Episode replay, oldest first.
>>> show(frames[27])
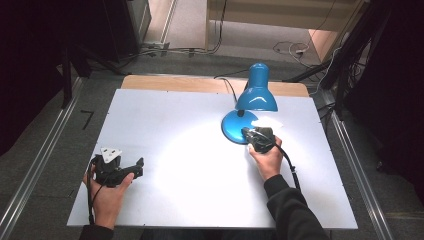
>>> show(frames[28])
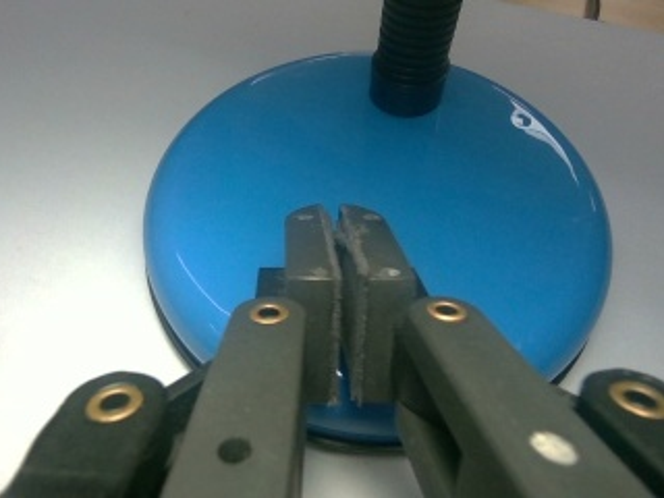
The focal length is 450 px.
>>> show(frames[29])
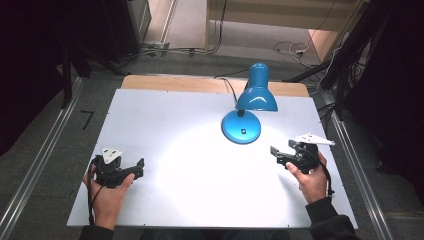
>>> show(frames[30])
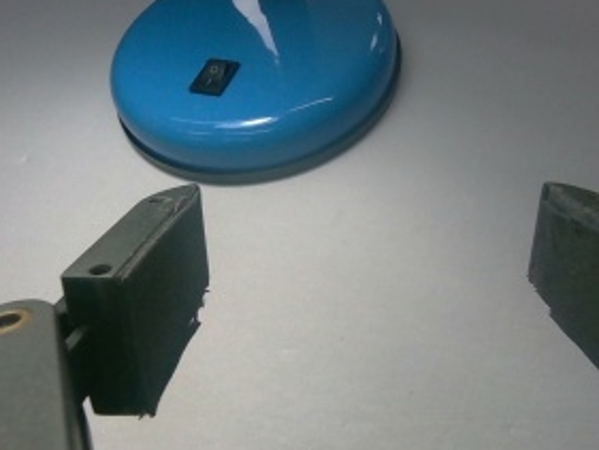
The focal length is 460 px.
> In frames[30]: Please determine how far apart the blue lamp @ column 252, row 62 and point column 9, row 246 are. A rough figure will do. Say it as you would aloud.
one hundred twenty-eight millimetres
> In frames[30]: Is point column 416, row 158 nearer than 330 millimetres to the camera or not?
yep
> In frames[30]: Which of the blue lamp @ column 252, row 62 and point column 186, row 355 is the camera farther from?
the blue lamp @ column 252, row 62
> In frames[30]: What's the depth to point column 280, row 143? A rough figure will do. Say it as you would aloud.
one hundred eighty-nine millimetres
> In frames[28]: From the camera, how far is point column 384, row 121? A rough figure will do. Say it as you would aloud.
one hundred forty-eight millimetres
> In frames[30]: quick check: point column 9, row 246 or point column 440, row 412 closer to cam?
point column 440, row 412
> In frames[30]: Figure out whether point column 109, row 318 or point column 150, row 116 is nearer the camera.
point column 109, row 318
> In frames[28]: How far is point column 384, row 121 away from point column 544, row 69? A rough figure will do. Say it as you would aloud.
one hundred seven millimetres
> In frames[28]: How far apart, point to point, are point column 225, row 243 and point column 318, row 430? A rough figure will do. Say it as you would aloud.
fifty-three millimetres
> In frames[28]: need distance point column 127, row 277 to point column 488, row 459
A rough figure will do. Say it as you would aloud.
one hundred twenty-one millimetres
